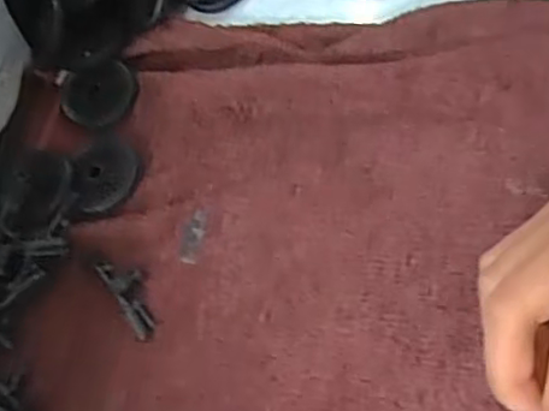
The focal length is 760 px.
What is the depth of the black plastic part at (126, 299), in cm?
32.4
